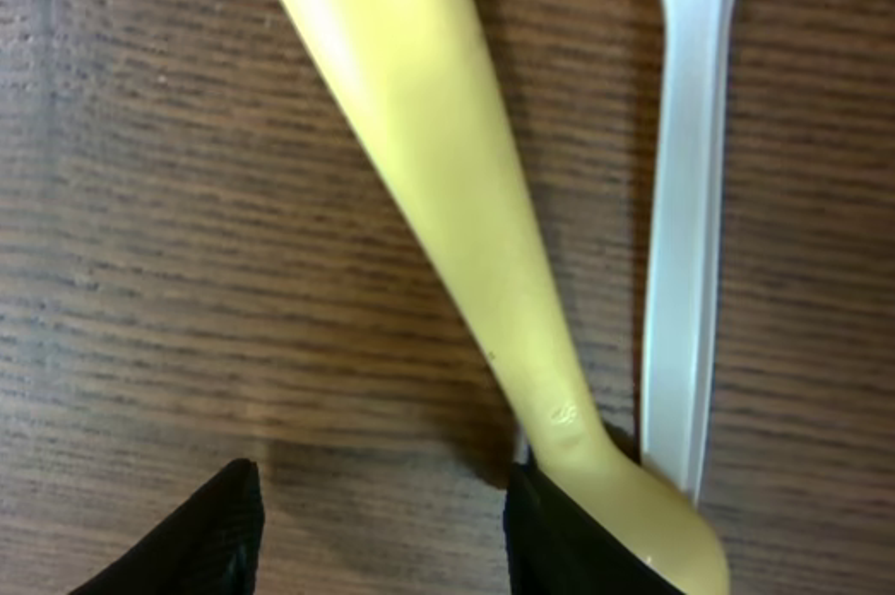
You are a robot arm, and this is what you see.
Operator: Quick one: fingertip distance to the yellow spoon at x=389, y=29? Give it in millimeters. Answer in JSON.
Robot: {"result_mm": 72}
